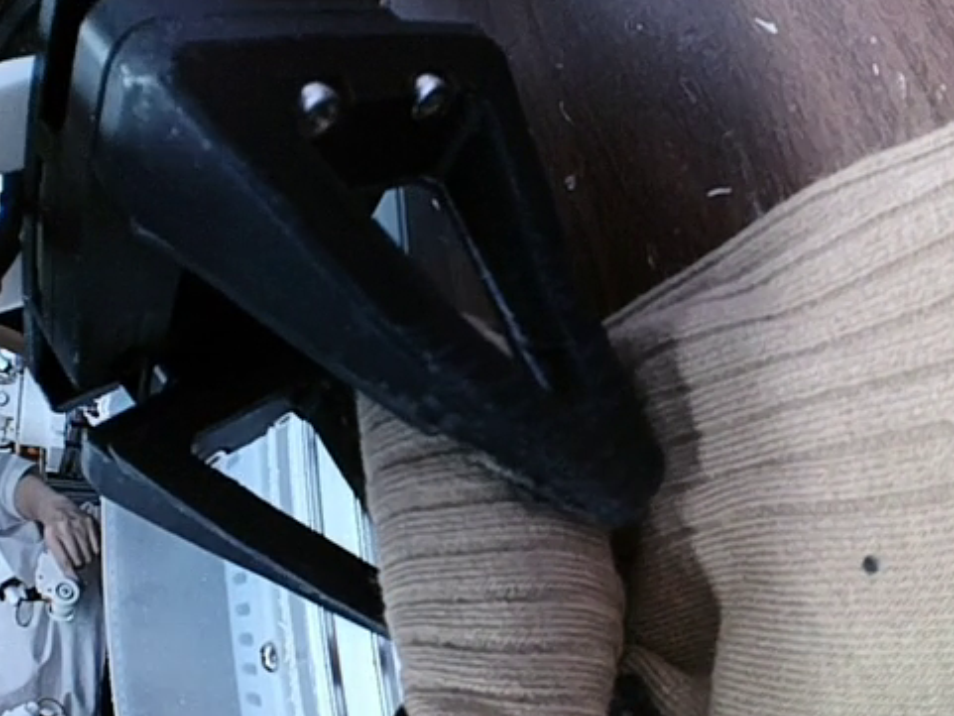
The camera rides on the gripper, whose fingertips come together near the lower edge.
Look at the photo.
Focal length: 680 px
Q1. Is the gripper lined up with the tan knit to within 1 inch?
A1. No.

